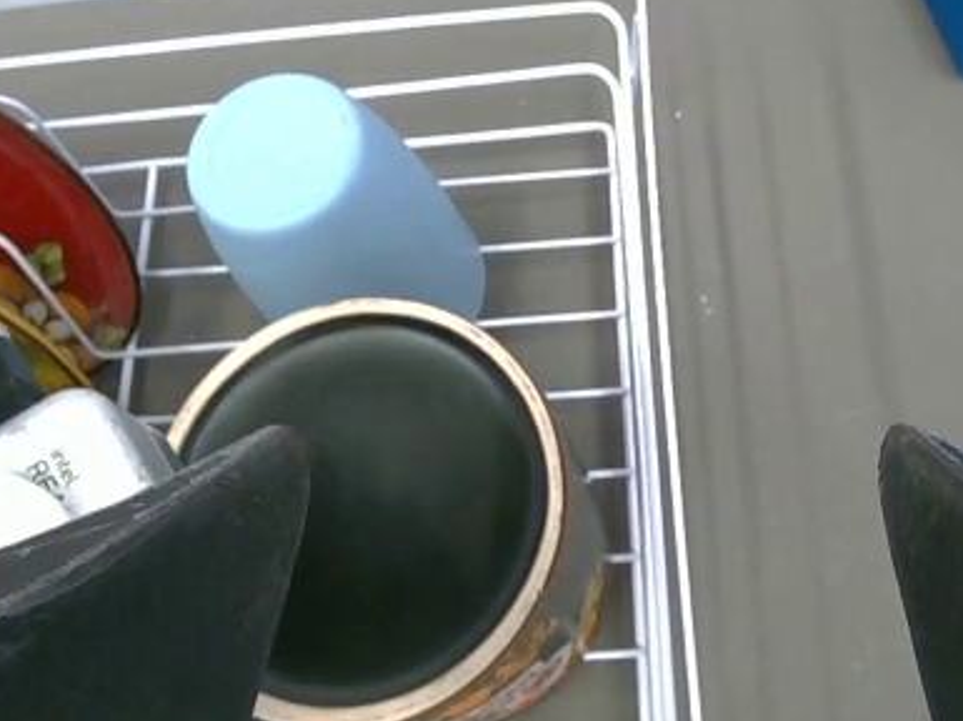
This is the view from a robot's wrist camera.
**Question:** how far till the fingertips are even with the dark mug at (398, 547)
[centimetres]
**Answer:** 2.7 centimetres ahead.

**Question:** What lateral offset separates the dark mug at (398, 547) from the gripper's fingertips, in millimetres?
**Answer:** It comes to 46 millimetres left.

